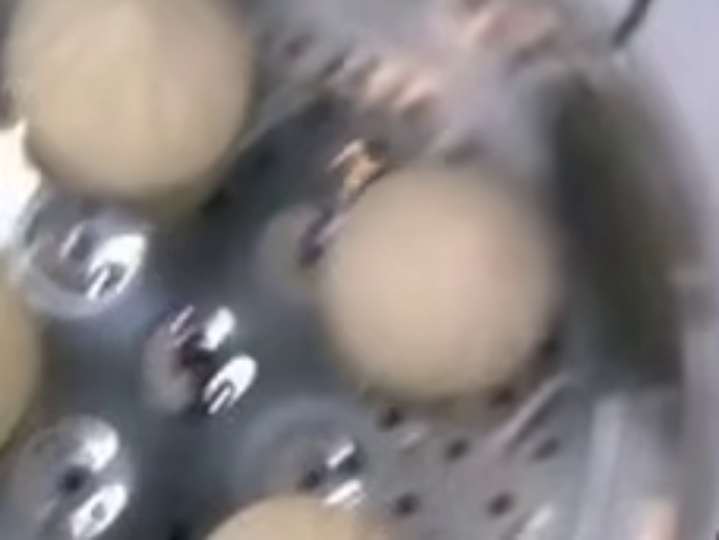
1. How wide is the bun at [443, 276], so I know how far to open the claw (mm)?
Best guess: 71 mm.
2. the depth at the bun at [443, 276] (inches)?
Roughly 12 in from the viewpoint.
